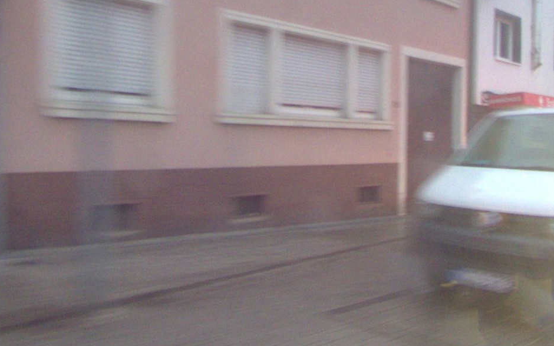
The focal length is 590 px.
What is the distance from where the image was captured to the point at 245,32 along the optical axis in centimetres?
980

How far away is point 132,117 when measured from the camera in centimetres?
806

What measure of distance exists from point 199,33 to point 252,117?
1614 mm

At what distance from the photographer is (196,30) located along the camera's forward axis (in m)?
8.79

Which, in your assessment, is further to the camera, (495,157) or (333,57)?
(333,57)

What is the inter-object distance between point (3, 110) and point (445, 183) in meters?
5.04

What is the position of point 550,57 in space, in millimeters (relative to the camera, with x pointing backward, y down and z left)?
(-18567, -3477, -8496)

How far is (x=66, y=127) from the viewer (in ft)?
24.2

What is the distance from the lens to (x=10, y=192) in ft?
22.5

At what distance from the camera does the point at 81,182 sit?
24.7ft

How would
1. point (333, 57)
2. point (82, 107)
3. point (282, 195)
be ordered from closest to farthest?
point (82, 107) < point (282, 195) < point (333, 57)

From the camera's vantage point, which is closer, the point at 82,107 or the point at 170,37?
the point at 82,107

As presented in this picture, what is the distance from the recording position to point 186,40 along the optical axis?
28.3 ft

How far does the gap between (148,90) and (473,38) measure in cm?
975

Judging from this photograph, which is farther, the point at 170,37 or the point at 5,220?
the point at 170,37

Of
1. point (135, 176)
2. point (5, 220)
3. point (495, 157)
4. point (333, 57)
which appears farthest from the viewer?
point (333, 57)

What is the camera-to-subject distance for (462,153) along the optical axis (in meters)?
6.20

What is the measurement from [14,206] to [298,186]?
510 cm

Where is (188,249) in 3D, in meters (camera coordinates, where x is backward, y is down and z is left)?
(-7.79, 0.98, 1.18)

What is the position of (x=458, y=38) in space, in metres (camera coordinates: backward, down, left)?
(-14.62, -3.20, -4.48)

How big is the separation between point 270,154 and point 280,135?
15.4 inches

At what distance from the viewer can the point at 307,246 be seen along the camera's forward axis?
27.2 ft

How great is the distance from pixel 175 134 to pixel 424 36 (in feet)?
23.9
